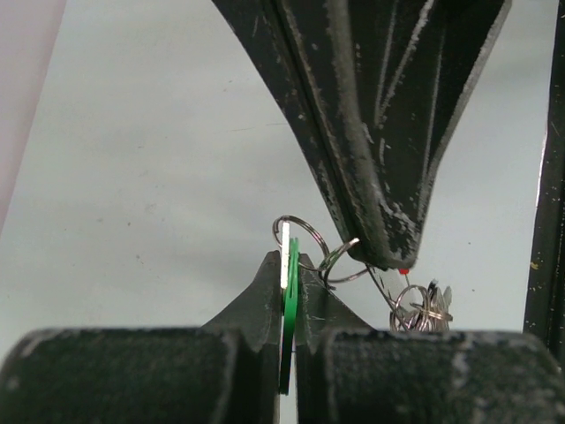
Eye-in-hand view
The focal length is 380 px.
For the spot at pixel column 507, row 119 versus the spot at pixel column 290, row 77, the deeper object is the spot at pixel column 507, row 119.
For the spot at pixel column 560, row 241 versus the spot at pixel column 214, row 141, the deeper object is the spot at pixel column 214, row 141.
For the spot at pixel column 182, row 143 versus the spot at pixel column 467, row 167, the deeper object is the spot at pixel column 182, row 143.
The spot at pixel column 507, row 119 and the spot at pixel column 520, row 73 sit about 48 mm from each other.
Relative to the camera, the spot at pixel column 520, row 73 sits at a depth of 354 mm.
The vector from the spot at pixel column 290, row 77 to the spot at pixel column 467, row 167 has a length of 324 mm.
